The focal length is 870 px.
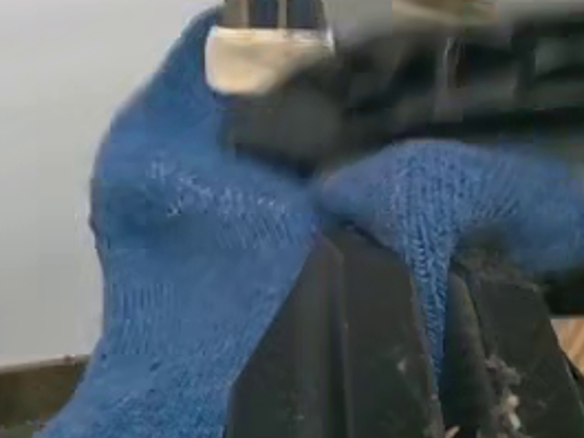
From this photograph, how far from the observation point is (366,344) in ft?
0.238

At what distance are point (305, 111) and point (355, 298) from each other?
0.191 ft

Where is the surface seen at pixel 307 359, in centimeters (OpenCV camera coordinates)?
(0.1, 1.2, 7.3)

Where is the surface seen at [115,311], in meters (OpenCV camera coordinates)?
(-0.023, 0.012, 0.115)

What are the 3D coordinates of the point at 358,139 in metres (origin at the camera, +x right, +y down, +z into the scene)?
(0.010, -0.012, 0.128)

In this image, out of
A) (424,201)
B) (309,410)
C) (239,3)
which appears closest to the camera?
(309,410)

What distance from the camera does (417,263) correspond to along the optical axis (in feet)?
0.285

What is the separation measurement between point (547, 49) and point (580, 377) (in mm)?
56

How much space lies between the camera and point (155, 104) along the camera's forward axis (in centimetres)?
14.1

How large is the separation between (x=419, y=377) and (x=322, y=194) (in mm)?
47

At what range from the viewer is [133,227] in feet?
0.418

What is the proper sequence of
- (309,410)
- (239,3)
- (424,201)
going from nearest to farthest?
(309,410)
(424,201)
(239,3)

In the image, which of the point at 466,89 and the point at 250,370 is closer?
the point at 250,370

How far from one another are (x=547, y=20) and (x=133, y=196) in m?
0.064

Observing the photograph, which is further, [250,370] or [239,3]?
[239,3]

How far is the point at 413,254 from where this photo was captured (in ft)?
0.288

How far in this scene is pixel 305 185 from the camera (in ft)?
0.399

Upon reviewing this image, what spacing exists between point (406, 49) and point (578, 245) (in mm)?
40

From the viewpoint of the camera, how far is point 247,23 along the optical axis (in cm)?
14.9

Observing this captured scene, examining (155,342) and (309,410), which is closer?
(309,410)

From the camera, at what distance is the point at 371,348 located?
72mm

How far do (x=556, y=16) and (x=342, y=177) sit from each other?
1.52 inches

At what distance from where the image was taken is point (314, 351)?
0.242 ft
